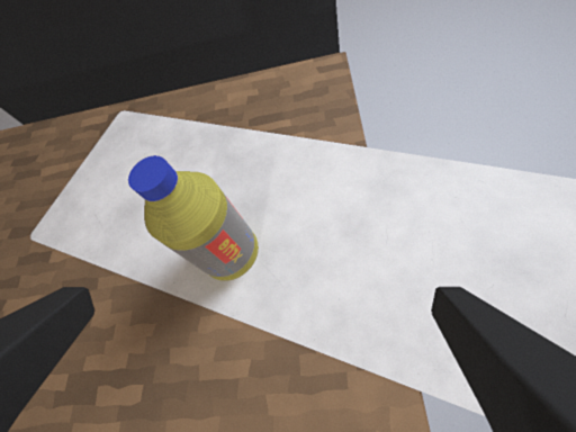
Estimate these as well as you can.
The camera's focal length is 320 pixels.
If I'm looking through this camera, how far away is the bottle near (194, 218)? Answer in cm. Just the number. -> 23.7
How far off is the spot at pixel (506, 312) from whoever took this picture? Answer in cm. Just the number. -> 26.7
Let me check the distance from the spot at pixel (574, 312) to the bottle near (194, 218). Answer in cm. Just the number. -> 31.3
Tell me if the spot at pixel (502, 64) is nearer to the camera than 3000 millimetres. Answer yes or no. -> Yes.
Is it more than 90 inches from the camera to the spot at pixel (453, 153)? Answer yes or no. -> No.
